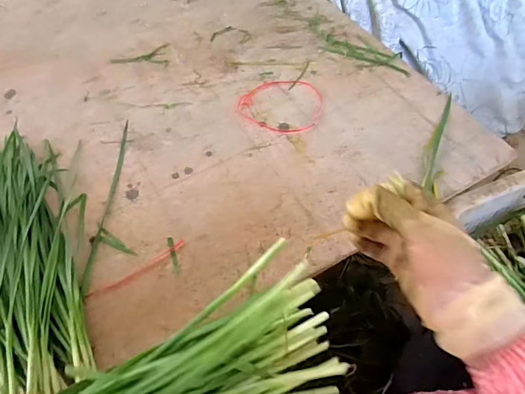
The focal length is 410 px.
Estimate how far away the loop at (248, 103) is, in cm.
64.6
